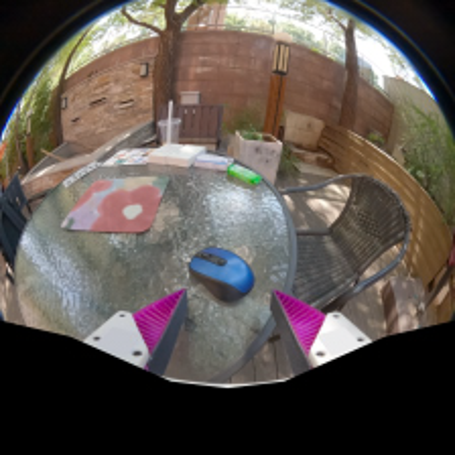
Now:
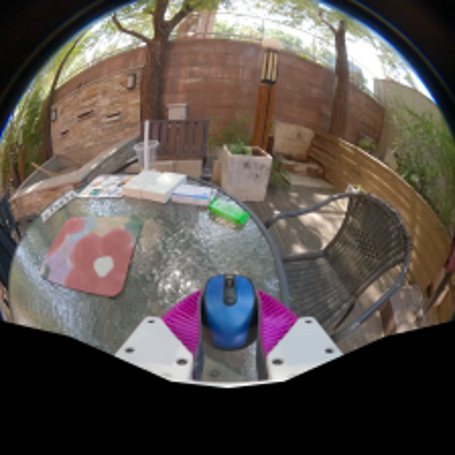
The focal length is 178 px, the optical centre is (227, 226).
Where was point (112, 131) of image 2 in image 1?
[125, 117]
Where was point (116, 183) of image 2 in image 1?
[140, 154]
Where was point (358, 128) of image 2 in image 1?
[367, 122]
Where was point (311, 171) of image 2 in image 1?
[321, 161]
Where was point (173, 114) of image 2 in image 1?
[186, 101]
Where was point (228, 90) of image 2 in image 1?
[240, 79]
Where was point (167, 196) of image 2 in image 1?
[190, 161]
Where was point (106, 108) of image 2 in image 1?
[118, 96]
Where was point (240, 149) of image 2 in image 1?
[252, 135]
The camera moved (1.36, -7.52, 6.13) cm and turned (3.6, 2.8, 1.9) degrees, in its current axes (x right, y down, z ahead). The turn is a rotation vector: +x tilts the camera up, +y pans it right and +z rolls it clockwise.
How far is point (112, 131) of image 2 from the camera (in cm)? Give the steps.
Same point in image 1: (125, 117)
Lens distortion: too large to triangulate
Depth by eye ≈ 236.3 cm
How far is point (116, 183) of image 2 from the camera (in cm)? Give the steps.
Same point in image 1: (140, 154)
Lens distortion: too large to triangulate
Depth by eye ≈ 49.1 cm
